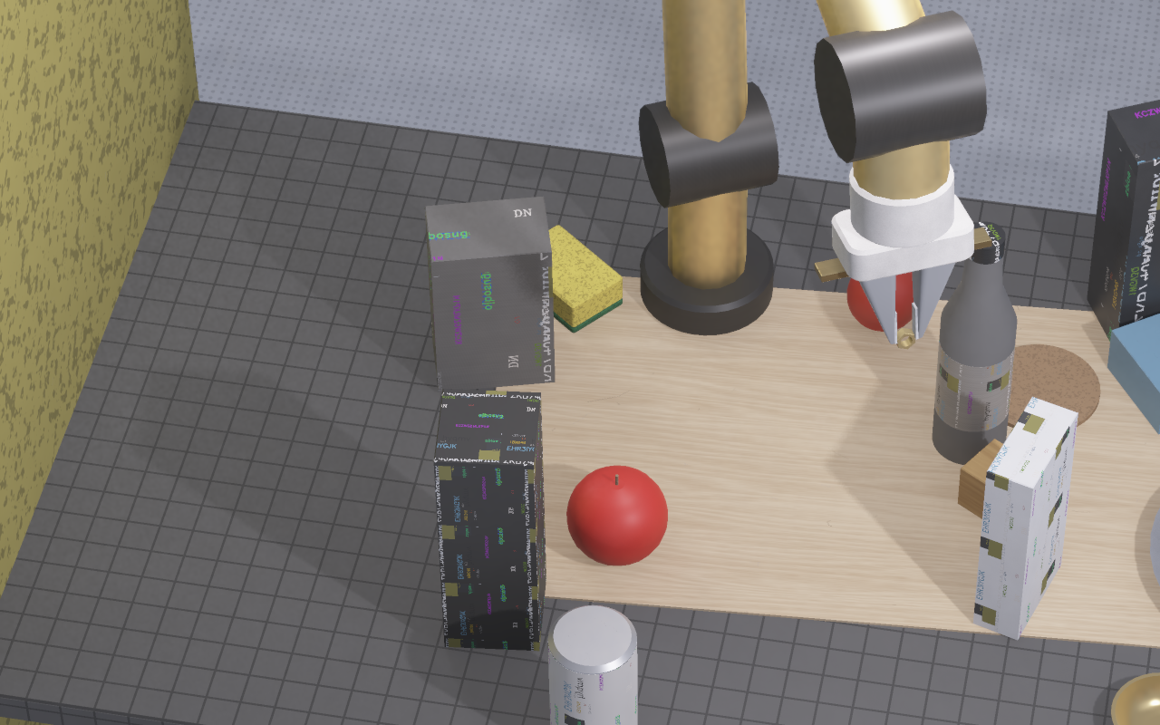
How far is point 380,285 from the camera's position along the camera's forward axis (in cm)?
339.5

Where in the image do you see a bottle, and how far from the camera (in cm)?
(975, 356), 314.9 cm

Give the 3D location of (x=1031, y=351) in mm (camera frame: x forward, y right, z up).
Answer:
(3322, 374, 9)

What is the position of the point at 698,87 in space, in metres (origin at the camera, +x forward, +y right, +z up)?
(3.183, 0.094, 0.218)

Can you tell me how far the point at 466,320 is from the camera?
3.25 metres

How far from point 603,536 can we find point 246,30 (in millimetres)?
1886

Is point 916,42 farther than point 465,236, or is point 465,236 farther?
point 465,236

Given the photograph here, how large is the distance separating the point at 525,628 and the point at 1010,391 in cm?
47.8

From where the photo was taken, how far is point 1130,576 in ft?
10.36

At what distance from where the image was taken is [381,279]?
339.9cm

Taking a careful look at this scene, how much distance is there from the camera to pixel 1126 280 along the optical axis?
326.3cm

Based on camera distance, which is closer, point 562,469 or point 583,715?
point 583,715

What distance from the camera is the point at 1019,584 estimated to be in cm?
306.6

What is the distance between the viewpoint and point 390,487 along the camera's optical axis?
10.615ft

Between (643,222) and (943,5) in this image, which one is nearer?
(643,222)

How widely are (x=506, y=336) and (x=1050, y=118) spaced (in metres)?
1.63

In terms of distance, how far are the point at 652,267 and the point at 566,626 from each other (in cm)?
47.3

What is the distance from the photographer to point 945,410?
320.9 centimetres
